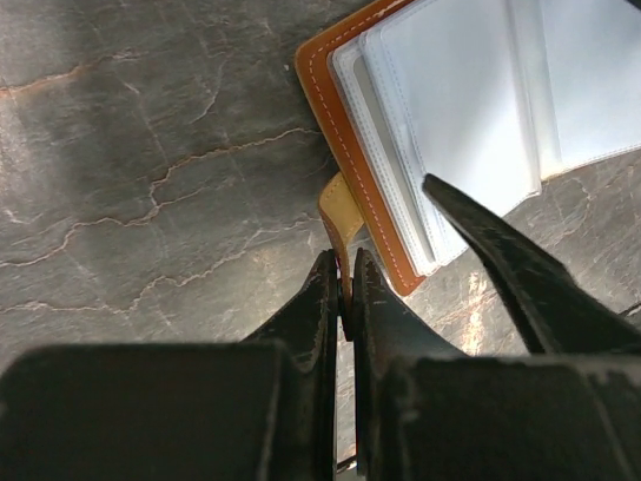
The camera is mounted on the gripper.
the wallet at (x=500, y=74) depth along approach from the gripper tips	5.9 centimetres
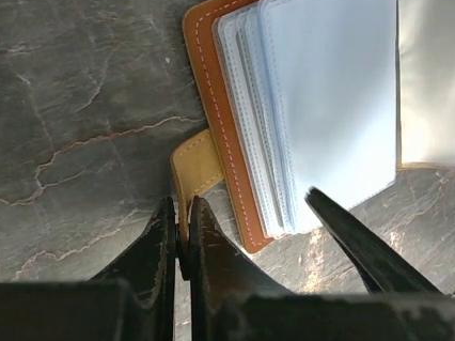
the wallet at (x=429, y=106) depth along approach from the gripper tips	4.0 centimetres
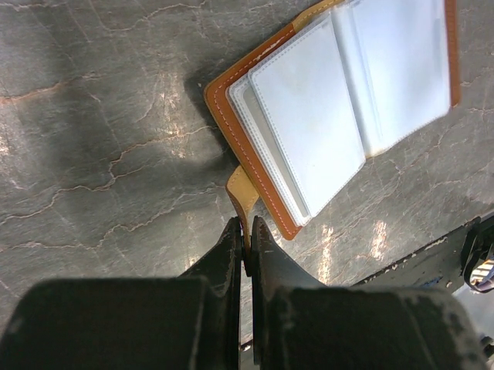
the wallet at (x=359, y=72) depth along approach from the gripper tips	7.3 centimetres
